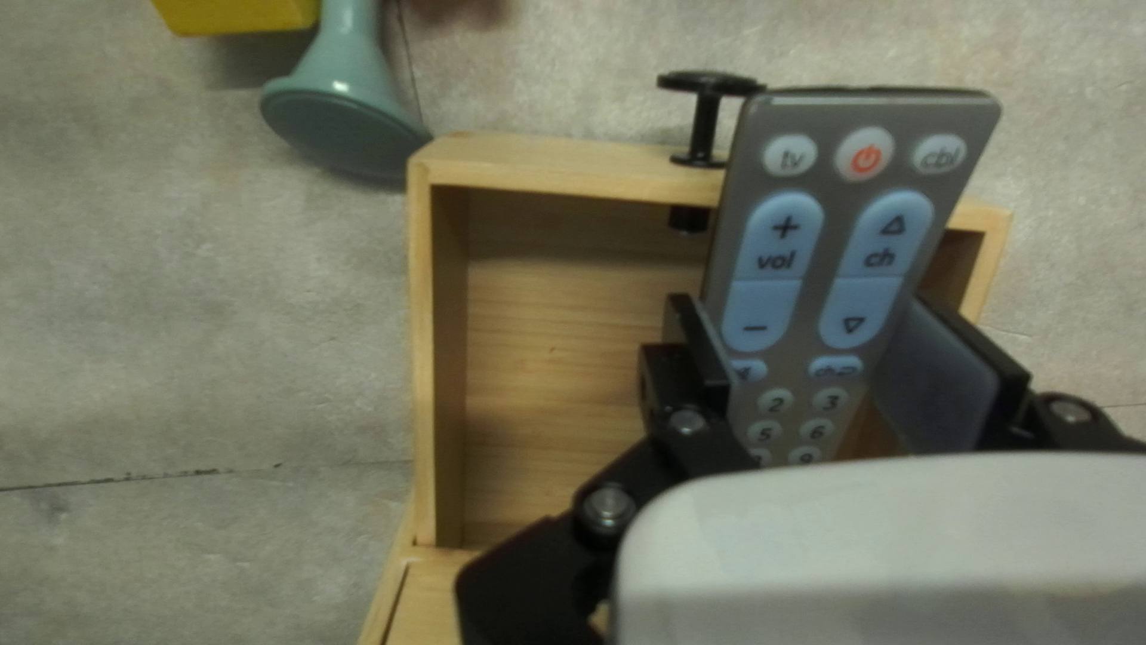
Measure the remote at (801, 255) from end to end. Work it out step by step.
Actual span ≈ 6.7 cm
Opposite edges: (727, 409), (882, 88)
Apparent span = sqrt((882 - 727)^2 + (409 - 88)^2) = 356 px
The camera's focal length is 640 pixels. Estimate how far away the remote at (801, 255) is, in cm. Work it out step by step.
Distance from the camera = focal length * actual span / apparent span = 640 * 6.7 / 356 = 12.0 cm
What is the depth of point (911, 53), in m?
0.21
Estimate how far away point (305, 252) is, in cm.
25.4
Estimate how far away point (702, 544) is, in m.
0.07
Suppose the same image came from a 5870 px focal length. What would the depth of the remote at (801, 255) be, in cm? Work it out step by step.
Distance from the camera = focal length * actual span / apparent span = 5870 * 6.7 / 356 = 110.5 cm
